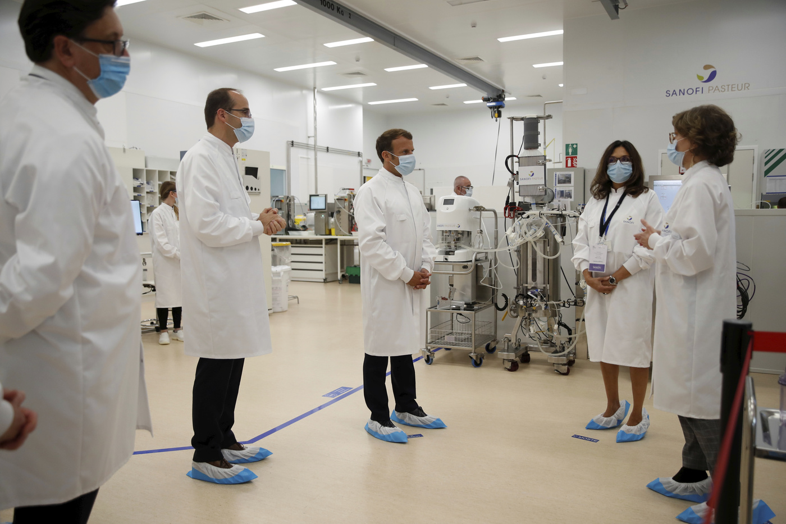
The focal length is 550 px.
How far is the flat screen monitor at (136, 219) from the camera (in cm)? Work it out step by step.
Endpoints: (134, 200), (140, 234)
True span ~ 37.8 cm
Apparent span = sqrt((140 - 134)**2 + (234 - 200)**2) = 35 px
Depth = focal length * true span / apparent span = 550 * 37.8 / 35 = 594.0 cm
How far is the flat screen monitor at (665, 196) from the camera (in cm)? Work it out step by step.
Endpoints: (666, 180), (666, 212)
True span ~ 23.1 cm
Apparent span = 212 - 180 = 32 px
Depth = focal length * true span / apparent span = 550 * 23.1 / 32 = 397.0 cm
